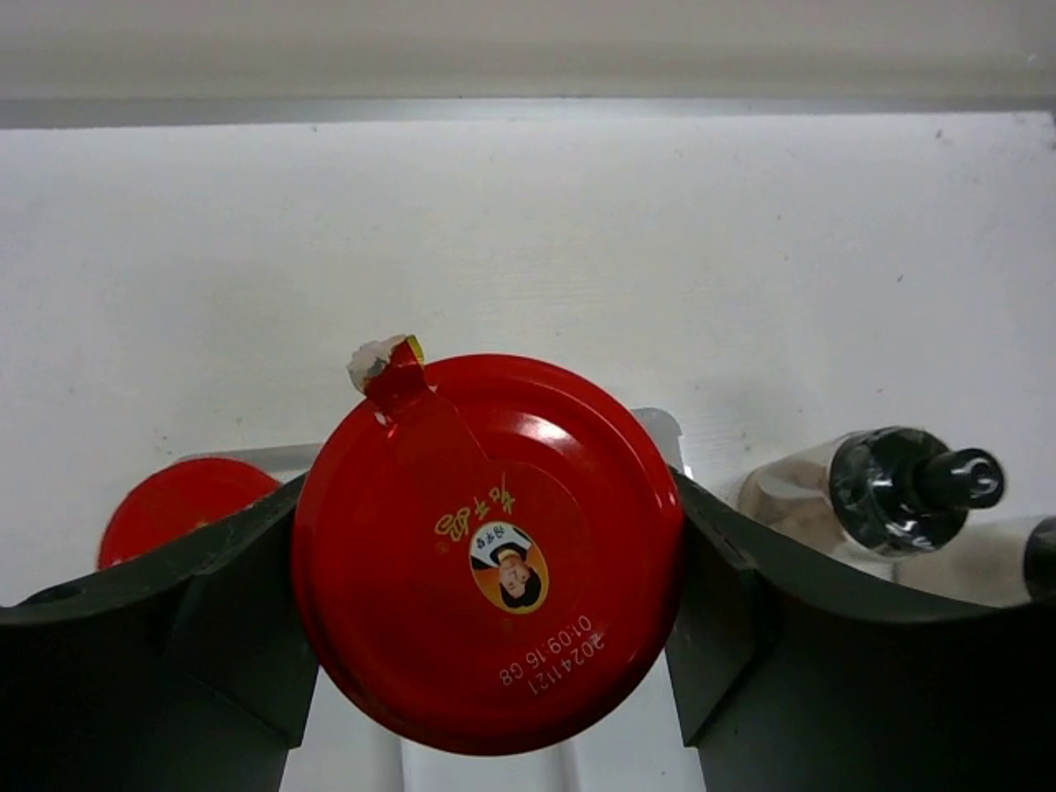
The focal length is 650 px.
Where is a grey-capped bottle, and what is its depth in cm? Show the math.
Location: (881, 494)
Edges: (871, 431), (871, 560)
Apparent span = 560 − 431 = 129 px
Physical span ≈ 6.0 cm
Distance = focal length × physical span / apparent span = 650 × 6.0 / 129 = 30.2 cm
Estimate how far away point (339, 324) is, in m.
0.39
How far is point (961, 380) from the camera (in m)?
0.43
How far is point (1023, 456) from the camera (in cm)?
42.6
